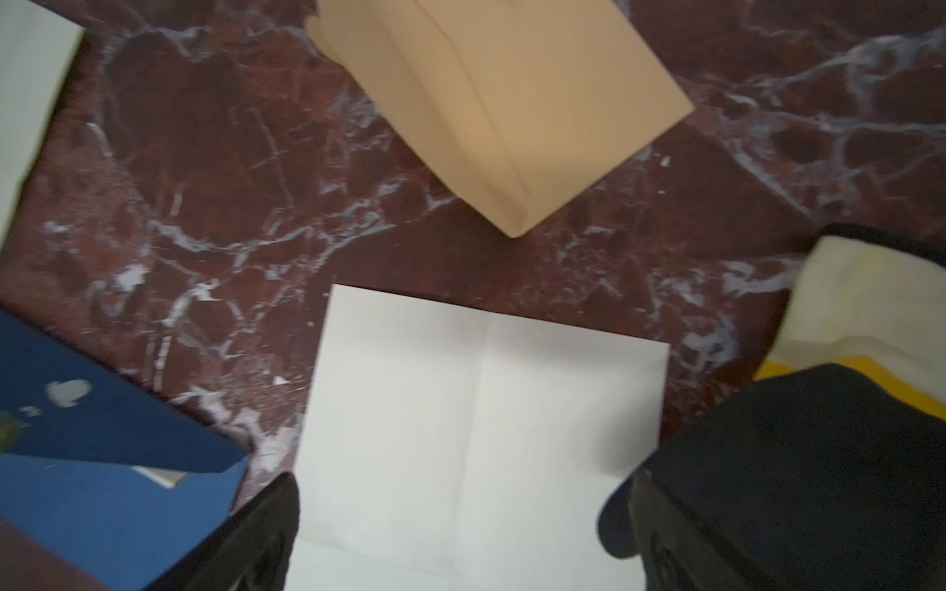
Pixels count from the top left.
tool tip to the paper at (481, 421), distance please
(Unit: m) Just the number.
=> 0.085
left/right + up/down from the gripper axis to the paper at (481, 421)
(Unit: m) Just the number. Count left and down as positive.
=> [-0.009, 0.048]
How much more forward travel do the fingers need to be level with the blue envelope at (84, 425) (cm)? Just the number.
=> 6.8
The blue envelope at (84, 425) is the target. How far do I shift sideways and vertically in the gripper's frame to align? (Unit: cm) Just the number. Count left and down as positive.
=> [20.6, 5.1]
